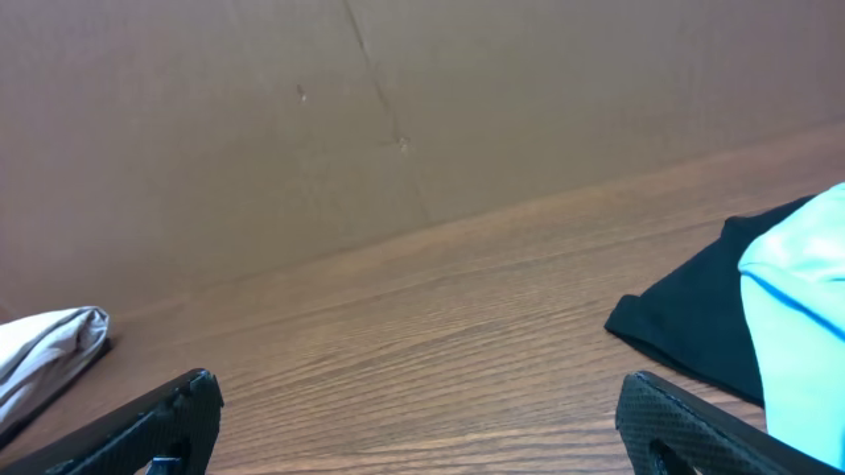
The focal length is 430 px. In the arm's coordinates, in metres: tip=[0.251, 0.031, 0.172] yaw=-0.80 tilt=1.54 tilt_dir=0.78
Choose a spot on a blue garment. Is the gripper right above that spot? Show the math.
Blue garment: pixel (794, 257)
Where the gripper would land: below the picture
Offset right in the picture ≈ 0.238 m
Offset up in the picture ≈ 0.211 m
Picture right, in the arm's axes = (cos(yaw), sin(yaw)) = (cos(-0.80), sin(-0.80)) = (0.697, -0.717)
Picture up, in the arm's axes = (-sin(yaw), cos(yaw)) = (0.717, 0.697)
Move = offset right × picture right + offset up × picture up = 0.238 × (0.697, -0.717) + 0.211 × (0.717, 0.697) = (0.317, -0.024) m
Goal = tip + move = (0.251, 0.031) + (0.317, -0.024) = (0.568, 0.007) m
Length of the move = √(0.317² + (-0.024)²) = 0.318 m
Lined up (within 0.02 m)? 0.318 ≥ 0.02, so no
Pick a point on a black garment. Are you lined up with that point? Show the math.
Black garment: pixel (681, 325)
Where the gripper would land: below the picture
Offset right in the picture ≈ 0.145 m
Offset up in the picture ≈ 0.191 m
Picture right, in the arm's axes = (cos(yaw), sin(yaw)) = (cos(-0.80), sin(-0.80)) = (0.697, -0.717)
Picture up, in the arm's axes = (-sin(yaw), cos(yaw)) = (0.717, 0.697)
Move = offset right × picture right + offset up × picture up = 0.145 × (0.697, -0.717) + 0.191 × (0.717, 0.697) = (0.238, 0.029) m
Goal = tip + move = (0.251, 0.031) + (0.238, 0.029) = (0.489, 0.060) m
Length of the move = √(0.238² + 0.029²) = 0.240 m
Lined up (within 0.02 m)? 0.240 ≥ 0.02, so no
